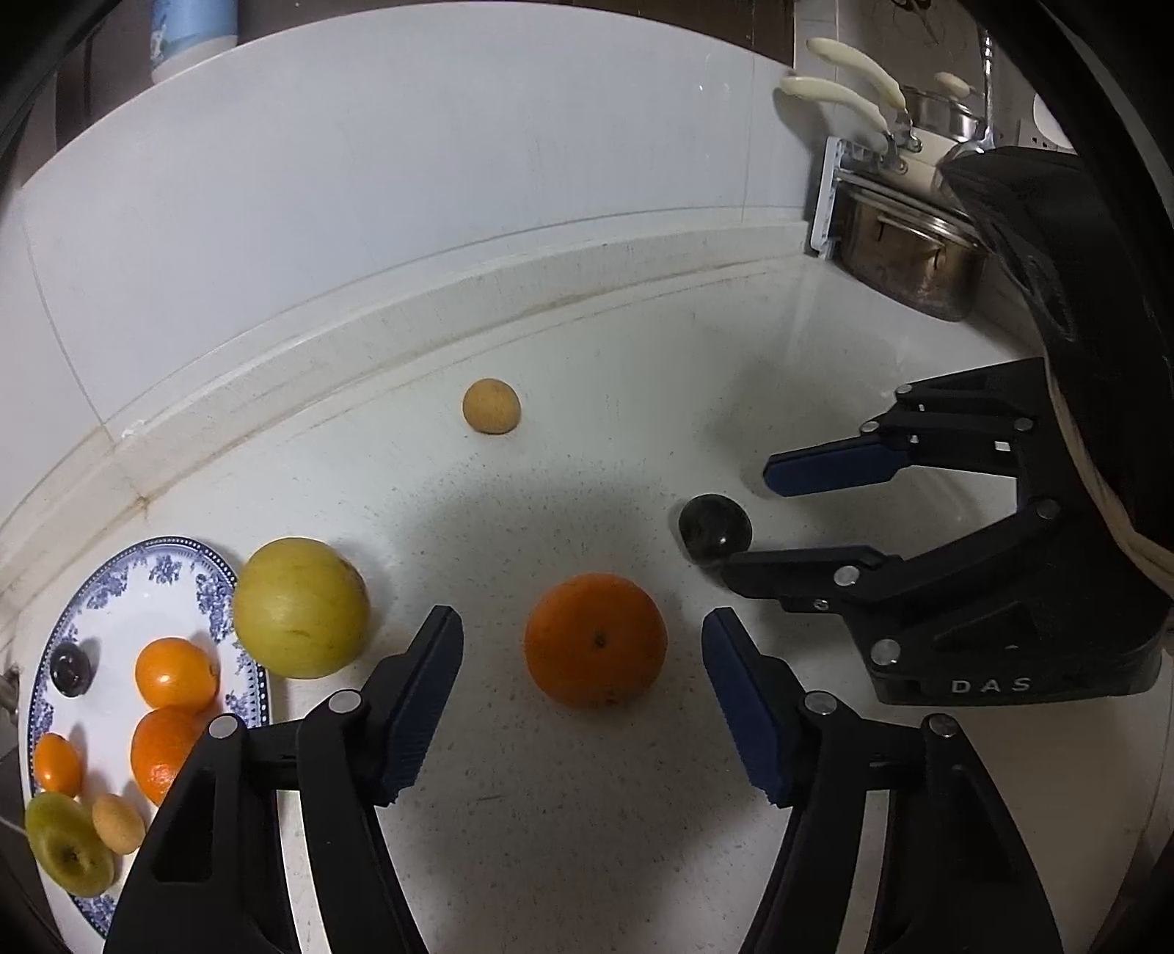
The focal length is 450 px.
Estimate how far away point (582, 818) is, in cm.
10.7
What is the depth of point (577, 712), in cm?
13.0
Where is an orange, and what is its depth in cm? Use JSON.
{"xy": [596, 641], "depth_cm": 11.4}
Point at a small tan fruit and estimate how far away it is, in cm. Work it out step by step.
Position in the image: (490, 406)
Endpoints: (461, 406), (521, 406)
Span in the image = 521 - 461 = 60 px
True span ≈ 2.9 cm
Distance = focal length × true span / span in the image = 450 × 2.9 / 60 = 21.8 cm
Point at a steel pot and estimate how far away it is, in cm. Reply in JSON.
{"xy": [910, 250], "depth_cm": 32.8}
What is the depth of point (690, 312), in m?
0.316
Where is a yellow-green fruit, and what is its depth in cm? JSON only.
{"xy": [301, 617], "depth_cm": 11.3}
